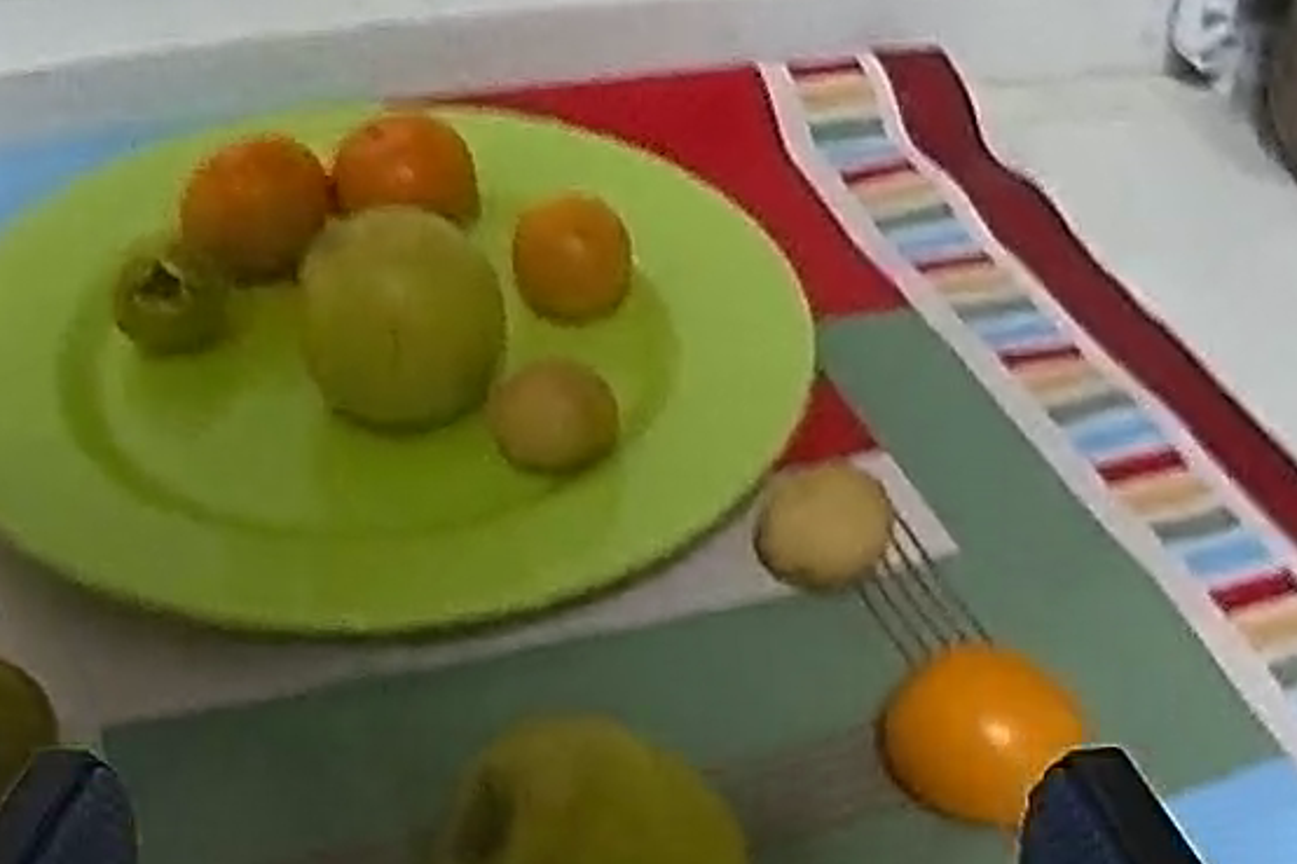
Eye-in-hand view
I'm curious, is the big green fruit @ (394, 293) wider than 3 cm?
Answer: yes
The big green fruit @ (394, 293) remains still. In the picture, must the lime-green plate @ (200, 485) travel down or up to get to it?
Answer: up
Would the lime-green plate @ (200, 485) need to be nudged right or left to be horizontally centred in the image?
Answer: right
